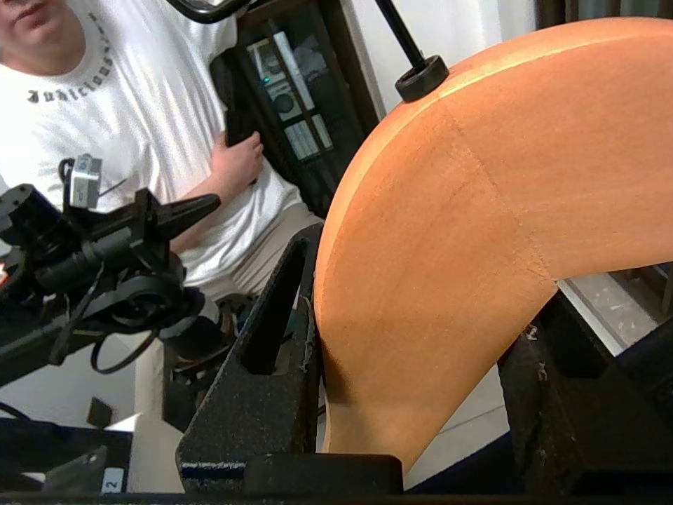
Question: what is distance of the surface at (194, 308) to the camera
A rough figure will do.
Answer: approx. 59 cm

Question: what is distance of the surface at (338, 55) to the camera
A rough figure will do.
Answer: approx. 125 cm

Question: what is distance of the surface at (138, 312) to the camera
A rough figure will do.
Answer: approx. 55 cm

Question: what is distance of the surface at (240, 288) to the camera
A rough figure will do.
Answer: approx. 102 cm

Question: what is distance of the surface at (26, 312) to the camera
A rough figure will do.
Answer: approx. 51 cm

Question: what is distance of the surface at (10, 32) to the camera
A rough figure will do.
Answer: approx. 70 cm

